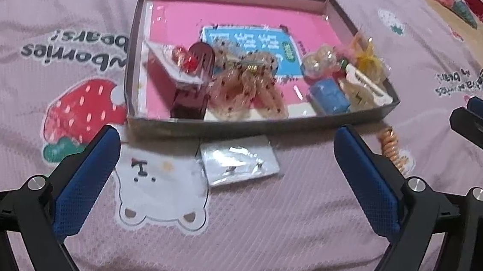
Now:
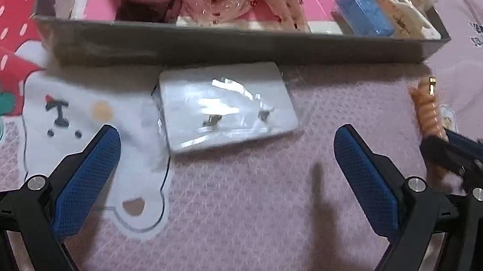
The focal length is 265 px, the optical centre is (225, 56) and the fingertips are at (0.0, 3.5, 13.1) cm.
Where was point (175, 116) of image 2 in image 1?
[211, 167]
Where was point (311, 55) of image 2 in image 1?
[288, 129]
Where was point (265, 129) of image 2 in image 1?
[260, 173]
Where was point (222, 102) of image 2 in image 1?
[236, 159]
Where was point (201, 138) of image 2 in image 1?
[224, 178]
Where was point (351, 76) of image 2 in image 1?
[318, 139]
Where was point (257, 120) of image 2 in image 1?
[255, 168]
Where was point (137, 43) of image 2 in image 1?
[186, 128]
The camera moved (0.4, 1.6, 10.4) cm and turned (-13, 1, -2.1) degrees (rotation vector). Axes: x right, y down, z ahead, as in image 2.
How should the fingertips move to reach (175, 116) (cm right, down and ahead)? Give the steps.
In image 1: (211, 167)
Lens distortion: too large to triangulate
Estimated depth ≈ 11.5 cm
Right of the camera = (x - centre x) × depth / focal length = (175 - 225) × 11.5 / 265 = -2.2 cm
Down from the camera = (y - centre y) × depth / focal length = (116 - 56) × 11.5 / 265 = 2.6 cm
Offset = (right, down, depth) - fingertips = (-2.2, 2.6, 11.5) - (0.0, 3.5, 13.1) = (-2.2, -0.9, -1.6) cm
Would closing now pinch that exact spot? maybe
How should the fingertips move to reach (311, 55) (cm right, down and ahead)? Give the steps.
In image 1: (288, 129)
Lens distortion: small
Corrected for the turn = (288, 129) rotated by (13, -1, 2.1) degrees = (279, 69)
Parallax in x = 279 - 311 = -32 px
Pixels from centre = 279 - 225 = 54 px
Depth = (focal length × move right - pixels from centre × move ahead) / parallax = (265 × 0.4 - 54 × 10.4) / (-32) = (106 - 561.6) / (-32) = -455.6 / (-32) = 14.2 cm
Right of the camera ≈ 4.8 cm
Down from the camera ≈ -0.1 cm
Offset = (right, down, depth) - fingertips = (4.8, -0.1, 14.2) - (0.0, 3.5, 13.1) = (4.8, -3.6, 1.1) cm
Would closing now pinch that exact spot? no
